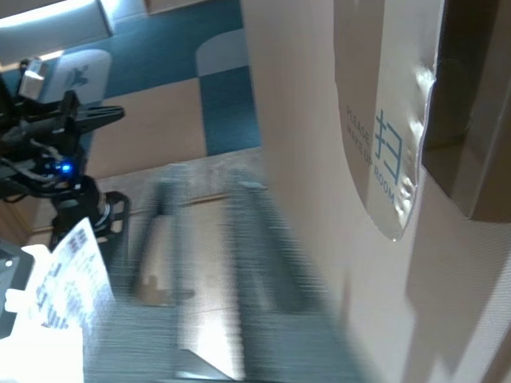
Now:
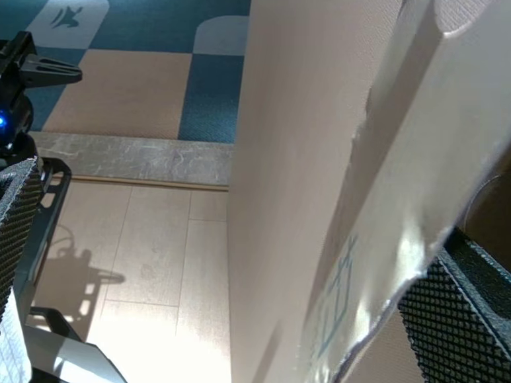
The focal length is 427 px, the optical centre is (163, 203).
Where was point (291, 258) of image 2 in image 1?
[339, 209]
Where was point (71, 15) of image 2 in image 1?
[79, 75]
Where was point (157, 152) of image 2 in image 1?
[191, 172]
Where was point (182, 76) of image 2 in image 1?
[194, 99]
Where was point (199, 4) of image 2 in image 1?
[192, 31]
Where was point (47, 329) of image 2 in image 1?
hidden
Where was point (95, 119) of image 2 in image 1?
[127, 159]
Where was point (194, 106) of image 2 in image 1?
[213, 122]
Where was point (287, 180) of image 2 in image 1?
[317, 148]
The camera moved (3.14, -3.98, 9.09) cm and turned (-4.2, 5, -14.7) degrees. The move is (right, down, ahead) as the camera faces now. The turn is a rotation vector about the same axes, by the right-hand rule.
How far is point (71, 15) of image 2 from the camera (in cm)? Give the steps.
Match in image 1: (79, 75)
Lens distortion: small
With the camera's turn undone = (79, 75) rotated by (4.2, -5, 14.7) degrees = (78, 15)
Disparity in x = 78 - 71 = 7 px, too small to triangulate
Depth ≈ 251.2 cm
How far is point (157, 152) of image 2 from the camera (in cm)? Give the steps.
Match in image 1: (191, 172)
Lens distortion: small
With the camera's turn undone = (191, 172) rotated by (4.2, -5, 14.7) degrees = (165, 144)
Disparity in x = 165 - 157 = 8 px, too small to triangulate
Depth ≈ 154.0 cm
